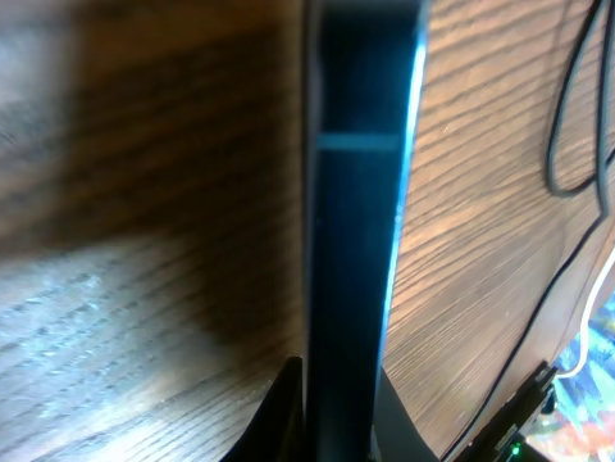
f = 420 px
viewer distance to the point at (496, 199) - 214 millimetres
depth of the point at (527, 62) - 173 millimetres
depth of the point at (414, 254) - 182 millimetres
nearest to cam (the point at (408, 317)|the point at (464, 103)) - the point at (464, 103)
